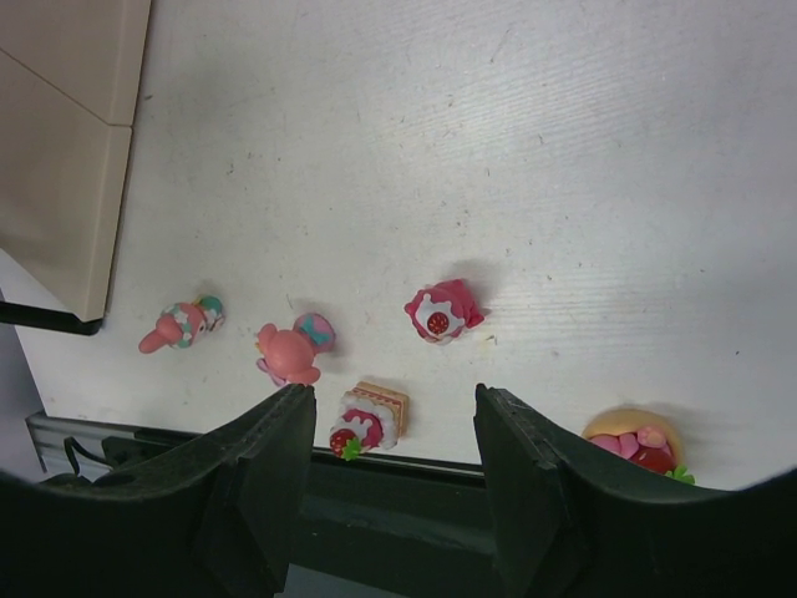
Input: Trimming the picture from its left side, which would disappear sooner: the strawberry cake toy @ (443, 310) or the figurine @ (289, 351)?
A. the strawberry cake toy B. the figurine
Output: B
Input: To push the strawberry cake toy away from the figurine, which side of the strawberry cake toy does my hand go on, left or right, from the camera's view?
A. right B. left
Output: B
